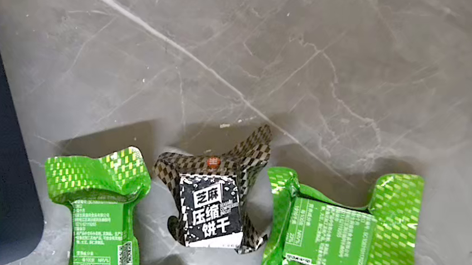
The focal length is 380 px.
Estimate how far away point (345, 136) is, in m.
0.21
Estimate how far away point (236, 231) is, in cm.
20.2
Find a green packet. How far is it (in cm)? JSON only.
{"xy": [355, 244], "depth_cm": 19.4}
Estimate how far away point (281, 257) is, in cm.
20.6
